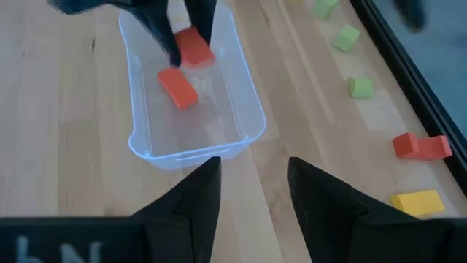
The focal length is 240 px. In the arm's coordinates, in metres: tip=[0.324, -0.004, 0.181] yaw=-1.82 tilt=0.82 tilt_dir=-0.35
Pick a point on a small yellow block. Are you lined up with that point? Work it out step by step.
Small yellow block: at (420, 203)
Where the gripper would land, going straight down: (222, 219)
Offset right in the image ~ 0.262 m
Offset up in the image ~ 0.022 m
Image right, in the arm's axes = (cos(yaw), sin(yaw)) = (cos(-1.82), sin(-1.82)) = (-0.247, -0.969)
Image up, in the arm's axes = (-sin(yaw), cos(yaw)) = (0.969, -0.247)
Move = offset right * image right + offset up * image up = 0.262 * (-0.247, -0.969) + 0.022 * (0.969, -0.247) = (-0.043, -0.259) m
Goal = tip + move = (0.324, -0.004) + (-0.043, -0.259) = (0.281, -0.263) m
Length of the move = sqrt((-0.043)**2 + (-0.259)**2) = 0.263 m
Lined up (within 0.02 m)? 0.263 >= 0.02, so no
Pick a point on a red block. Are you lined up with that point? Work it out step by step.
Red block: at (412, 148)
Where the gripper would land, going straight down: (222, 219)
Offset right in the image ~ 0.263 m
Offset up in the image ~ 0.095 m
Image right, in the arm's axes = (cos(yaw), sin(yaw)) = (cos(-1.82), sin(-1.82)) = (-0.247, -0.969)
Image up, in the arm's axes = (-sin(yaw), cos(yaw)) = (0.969, -0.247)
Move = offset right * image right + offset up * image up = 0.263 * (-0.247, -0.969) + 0.095 * (0.969, -0.247) = (0.027, -0.278) m
Goal = tip + move = (0.324, -0.004) + (0.027, -0.278) = (0.351, -0.282) m
Length of the move = sqrt(0.027**2 + (-0.278)**2) = 0.279 m
Lined up (within 0.02 m)? 0.279 >= 0.02, so no
